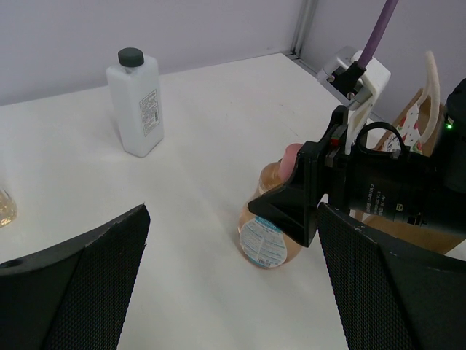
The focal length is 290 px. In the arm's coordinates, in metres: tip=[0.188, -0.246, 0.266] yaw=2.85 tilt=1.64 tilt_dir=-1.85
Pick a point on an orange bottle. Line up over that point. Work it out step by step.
Orange bottle: pixel (263, 232)
Where the gripper would land: (209, 340)
Gap right in the image ~ 0.056 m
Gap up in the image ~ 0.099 m
Image right, in the arm's axes = (cos(yaw), sin(yaw)) = (cos(2.85), sin(2.85)) = (-0.958, 0.287)
Image up, in the arm's axes = (-sin(yaw), cos(yaw)) = (-0.287, -0.958)
Move = gap right * image right + gap up * image up = 0.056 * (-0.958, 0.287) + 0.099 * (-0.287, -0.958) = (-0.082, -0.079) m
New position = tip + move = (0.188, -0.246) + (-0.082, -0.079) = (0.106, -0.325) m
Distance to move = sqrt((-0.082)**2 + (-0.079)**2) = 0.114 m
Lined up to begin with (within 0.02 m)? 0.114 >= 0.02, so no
